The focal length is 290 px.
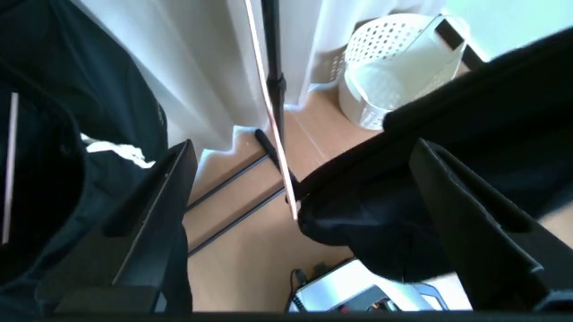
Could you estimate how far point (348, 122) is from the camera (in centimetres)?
134.5

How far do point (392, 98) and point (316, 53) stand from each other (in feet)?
1.557

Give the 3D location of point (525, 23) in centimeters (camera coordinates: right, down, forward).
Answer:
(89.6, -50.9, 109.3)

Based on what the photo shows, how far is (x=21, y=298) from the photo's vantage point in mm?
263

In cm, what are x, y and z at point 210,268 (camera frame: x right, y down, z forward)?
(-30.3, 44.7, 120.6)

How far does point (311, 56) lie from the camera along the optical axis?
971 mm

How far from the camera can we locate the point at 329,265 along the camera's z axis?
1195mm

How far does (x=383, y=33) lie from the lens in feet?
3.896

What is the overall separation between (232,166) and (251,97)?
0.419 m

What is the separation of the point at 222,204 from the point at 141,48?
2.694 ft

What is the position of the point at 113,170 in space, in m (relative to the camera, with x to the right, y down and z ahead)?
(-0.209, 0.013, 0.358)

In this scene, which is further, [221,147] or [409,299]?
[221,147]

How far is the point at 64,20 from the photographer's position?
0.385 m

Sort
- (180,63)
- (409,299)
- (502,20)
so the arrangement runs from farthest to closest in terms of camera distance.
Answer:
(502,20) > (409,299) > (180,63)

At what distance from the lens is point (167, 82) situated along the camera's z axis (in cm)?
66.0

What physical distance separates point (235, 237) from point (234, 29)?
2.816 ft

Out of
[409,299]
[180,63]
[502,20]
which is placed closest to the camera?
[180,63]

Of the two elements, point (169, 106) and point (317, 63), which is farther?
point (317, 63)

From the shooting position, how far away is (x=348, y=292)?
0.939 m

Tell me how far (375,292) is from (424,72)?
0.894 m

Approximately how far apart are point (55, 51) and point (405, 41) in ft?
3.974

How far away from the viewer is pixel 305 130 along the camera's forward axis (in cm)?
133.9

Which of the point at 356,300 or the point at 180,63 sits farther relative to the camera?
the point at 356,300
